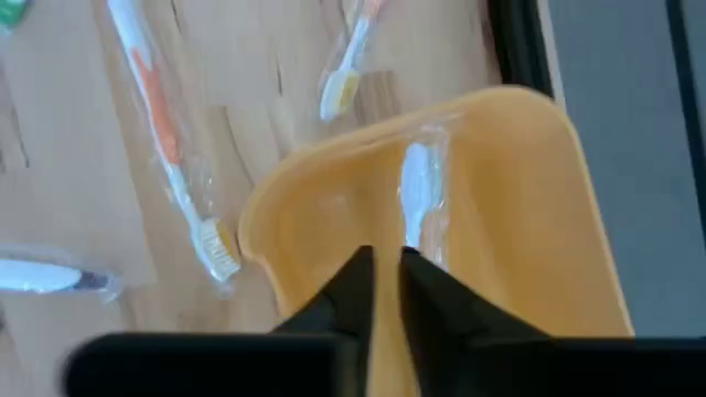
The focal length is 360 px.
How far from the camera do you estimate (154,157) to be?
0.189 meters

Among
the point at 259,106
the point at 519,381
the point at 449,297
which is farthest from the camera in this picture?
the point at 259,106

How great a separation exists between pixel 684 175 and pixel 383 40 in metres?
1.004

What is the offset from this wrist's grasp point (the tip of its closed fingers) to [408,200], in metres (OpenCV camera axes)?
(0.023, -0.018, 0.110)

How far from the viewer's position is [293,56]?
204 millimetres

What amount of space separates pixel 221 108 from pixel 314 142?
54 millimetres

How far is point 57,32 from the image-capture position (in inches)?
7.03

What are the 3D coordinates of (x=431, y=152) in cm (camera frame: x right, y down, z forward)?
(4.8, -2.9, 21.8)

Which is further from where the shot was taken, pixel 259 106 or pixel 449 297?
pixel 259 106

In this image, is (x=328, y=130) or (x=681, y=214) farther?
(x=681, y=214)

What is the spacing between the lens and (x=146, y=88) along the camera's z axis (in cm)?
18.8

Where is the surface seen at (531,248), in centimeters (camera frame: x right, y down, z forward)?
(10.2, 2.8, 20.4)

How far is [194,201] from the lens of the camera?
0.194m

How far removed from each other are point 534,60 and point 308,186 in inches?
6.26

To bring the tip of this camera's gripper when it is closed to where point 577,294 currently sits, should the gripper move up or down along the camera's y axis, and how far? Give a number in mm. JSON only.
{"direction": "down", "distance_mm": 31}

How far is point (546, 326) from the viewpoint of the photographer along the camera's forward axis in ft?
0.685

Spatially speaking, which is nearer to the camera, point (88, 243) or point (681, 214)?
point (88, 243)

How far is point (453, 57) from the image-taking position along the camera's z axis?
8.88 inches

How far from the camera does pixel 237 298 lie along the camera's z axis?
0.199 m

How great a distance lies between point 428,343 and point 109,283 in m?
0.180

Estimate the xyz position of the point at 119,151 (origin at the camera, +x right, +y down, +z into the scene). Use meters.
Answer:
(-0.122, -0.025, 0.185)

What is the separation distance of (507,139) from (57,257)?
0.785 ft

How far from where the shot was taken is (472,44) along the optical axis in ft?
0.749

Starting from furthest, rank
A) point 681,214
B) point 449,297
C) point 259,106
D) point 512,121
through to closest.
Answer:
point 681,214 > point 259,106 > point 512,121 > point 449,297

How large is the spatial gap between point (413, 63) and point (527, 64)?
0.071m

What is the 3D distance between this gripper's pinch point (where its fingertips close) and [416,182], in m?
0.116

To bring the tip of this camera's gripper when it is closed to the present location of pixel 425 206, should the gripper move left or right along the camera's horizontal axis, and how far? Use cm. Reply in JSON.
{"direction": "right", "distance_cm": 3.4}
